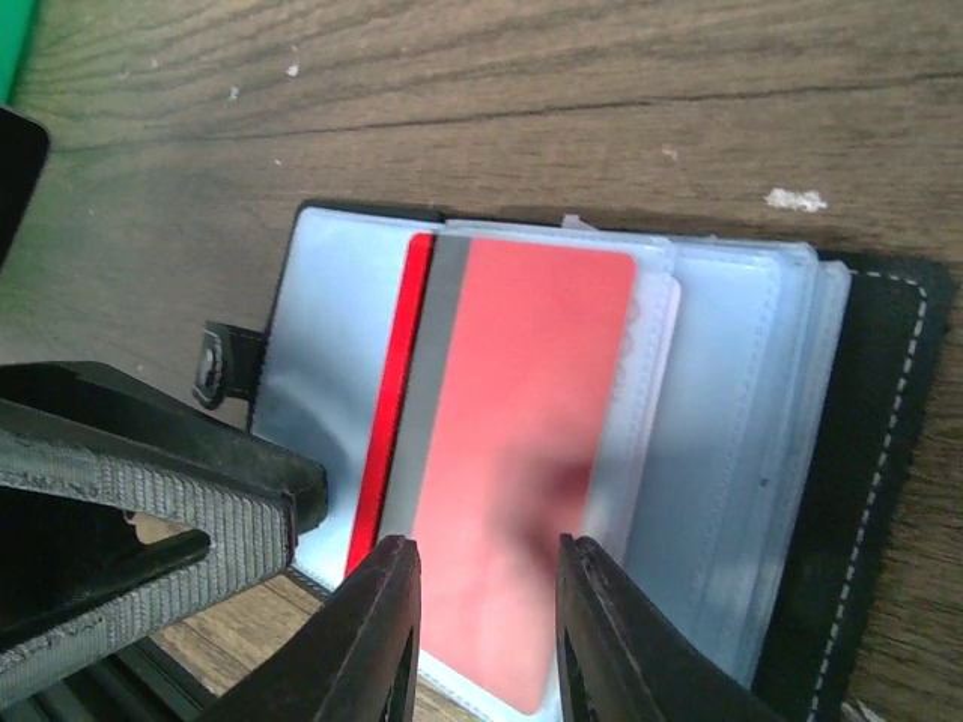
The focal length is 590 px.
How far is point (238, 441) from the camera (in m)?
0.144
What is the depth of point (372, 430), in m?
0.133
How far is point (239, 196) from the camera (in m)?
0.199
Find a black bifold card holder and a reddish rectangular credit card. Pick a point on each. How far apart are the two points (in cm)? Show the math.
Black bifold card holder: pixel (396, 301), depth ≈ 13.2 cm
Reddish rectangular credit card: pixel (522, 319), depth ≈ 11.2 cm
Gap across the image ≈ 2.7 cm
Depth gap = 13.2 − 11.2 = 2.0 cm
Straight-line distance = √(gap across the image² + depth gap²) = √(2.7² + 2.0²) = 3.4 cm
